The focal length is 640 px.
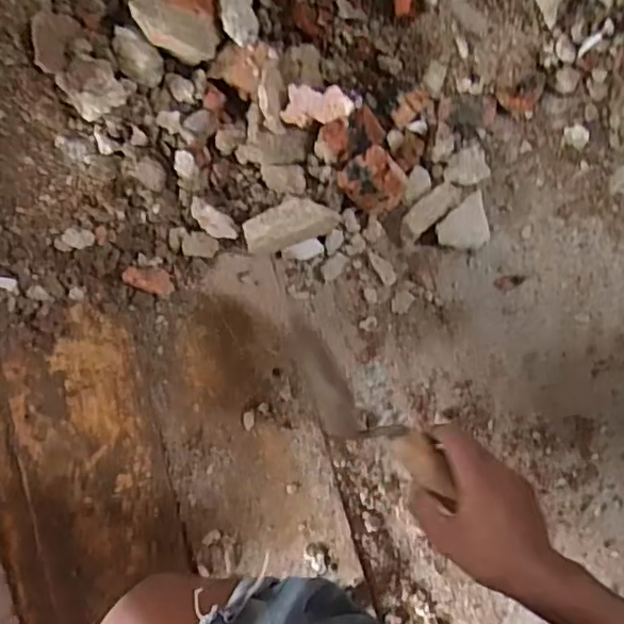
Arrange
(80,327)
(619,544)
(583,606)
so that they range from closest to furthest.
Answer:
(583,606) → (619,544) → (80,327)

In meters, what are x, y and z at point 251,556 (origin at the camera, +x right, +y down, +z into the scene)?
(-0.057, 0.230, 0.601)

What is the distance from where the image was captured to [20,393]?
0.644m

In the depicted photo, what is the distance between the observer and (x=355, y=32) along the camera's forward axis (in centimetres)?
59.1

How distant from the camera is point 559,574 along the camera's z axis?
447mm

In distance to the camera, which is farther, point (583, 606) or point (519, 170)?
point (519, 170)

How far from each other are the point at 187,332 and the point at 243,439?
0.117 metres

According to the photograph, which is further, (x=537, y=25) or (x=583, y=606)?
(x=537, y=25)

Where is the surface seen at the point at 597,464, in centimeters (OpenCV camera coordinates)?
(26.0, 13.9, 58.0)

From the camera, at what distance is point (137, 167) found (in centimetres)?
58.6

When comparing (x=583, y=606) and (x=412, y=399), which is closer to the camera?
(x=583, y=606)

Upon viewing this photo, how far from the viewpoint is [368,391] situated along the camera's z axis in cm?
61.6

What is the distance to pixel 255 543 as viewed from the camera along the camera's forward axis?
1.975 ft

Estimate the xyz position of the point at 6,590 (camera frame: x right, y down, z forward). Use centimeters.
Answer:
(-30.2, 27.5, 63.0)

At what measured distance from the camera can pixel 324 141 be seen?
0.597 meters

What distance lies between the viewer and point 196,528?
1.992 ft

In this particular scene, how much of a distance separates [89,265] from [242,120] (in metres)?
0.204

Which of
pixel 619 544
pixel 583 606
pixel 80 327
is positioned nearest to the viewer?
pixel 583 606

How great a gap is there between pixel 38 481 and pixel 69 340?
143mm

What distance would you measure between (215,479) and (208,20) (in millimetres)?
415

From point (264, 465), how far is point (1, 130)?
15.11 inches

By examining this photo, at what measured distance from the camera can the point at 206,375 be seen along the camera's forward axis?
0.620m

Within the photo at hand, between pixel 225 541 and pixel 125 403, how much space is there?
16.4cm
